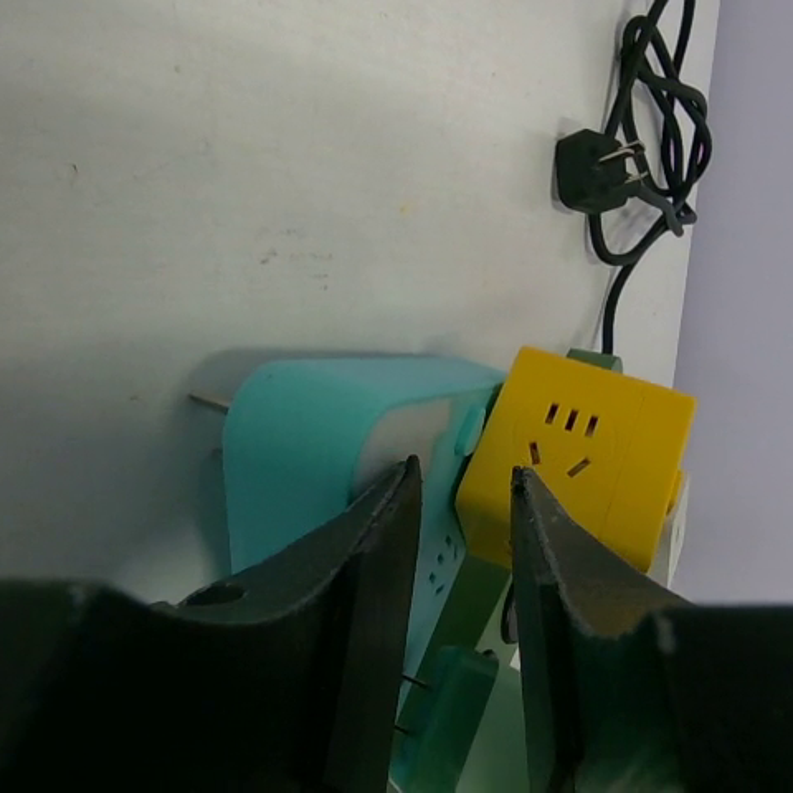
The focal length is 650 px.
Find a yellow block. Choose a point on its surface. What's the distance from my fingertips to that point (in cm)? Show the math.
Where the fingertips would meet: pixel (464, 477), depth ≈ 14.9 cm
Yellow block: pixel (600, 433), depth ≈ 18.7 cm
Ahead = object depth − fingertip depth = 18.7 − 14.9 = 3.8 cm
Right of the fingertips ≈ 3.8 cm
Down from the fingertips ≈ -0.8 cm
Straight-line distance = √(ahead² + right² + down²) = √(3.8² + 3.8² + (-0.8)²) = 5.4 cm
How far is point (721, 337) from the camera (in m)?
0.737
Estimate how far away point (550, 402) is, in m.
0.195
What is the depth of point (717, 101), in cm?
68.4
